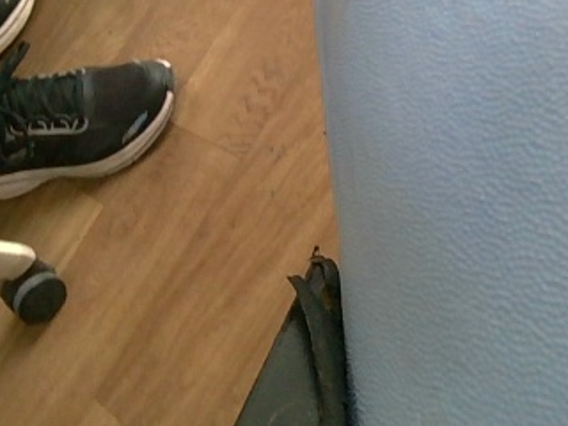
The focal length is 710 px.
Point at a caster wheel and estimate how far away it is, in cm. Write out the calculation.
Location: (36, 293)
Opposite edges: (12, 311), (56, 275)
Size in the image = sqrt((56 - 12)^2 + (311 - 275)^2) = 57 px
Physical size ≈ 4.9 cm
Distance from the camera = focal length * physical size / size in the image = 710 * 4.9 / 57 = 61.0 cm
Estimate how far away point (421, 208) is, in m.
0.067
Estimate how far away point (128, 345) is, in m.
0.623
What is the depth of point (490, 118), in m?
0.063
